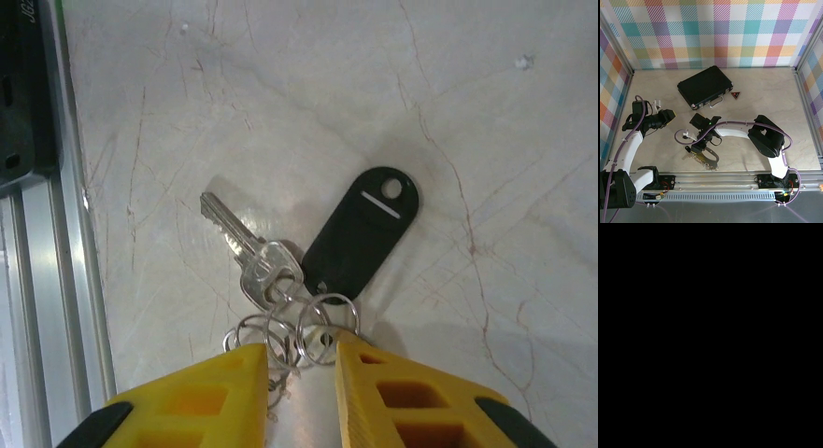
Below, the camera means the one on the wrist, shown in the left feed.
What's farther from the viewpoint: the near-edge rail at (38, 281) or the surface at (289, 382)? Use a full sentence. Comparing how far the near-edge rail at (38, 281) and the surface at (289, 382) are from the camera, the farther is the near-edge rail at (38, 281).
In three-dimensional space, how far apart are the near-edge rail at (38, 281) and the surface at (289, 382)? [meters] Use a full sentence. The near-edge rail at (38, 281) and the surface at (289, 382) sit about 0.139 m from each other.
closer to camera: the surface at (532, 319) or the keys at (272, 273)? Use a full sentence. Of the two, the surface at (532, 319) and the keys at (272, 273), the one nearest the camera is the surface at (532, 319).
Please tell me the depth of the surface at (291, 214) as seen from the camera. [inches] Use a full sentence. From the viewpoint of this photo, the surface at (291, 214) is 5.0 in away.
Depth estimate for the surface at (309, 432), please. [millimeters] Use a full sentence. From the viewpoint of this photo, the surface at (309, 432) is 123 mm away.
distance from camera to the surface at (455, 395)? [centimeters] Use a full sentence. In camera coordinates, the surface at (455, 395) has a depth of 6.4 cm.
